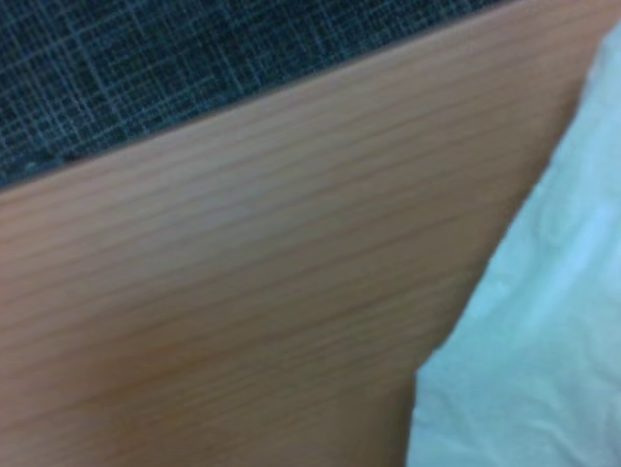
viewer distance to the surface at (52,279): 14.4 centimeters
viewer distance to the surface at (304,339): 14.6 centimeters
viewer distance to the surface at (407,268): 14.5 centimeters
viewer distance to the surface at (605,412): 14.1 centimeters
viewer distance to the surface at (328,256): 14.5 centimeters
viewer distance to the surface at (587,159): 14.1 centimeters
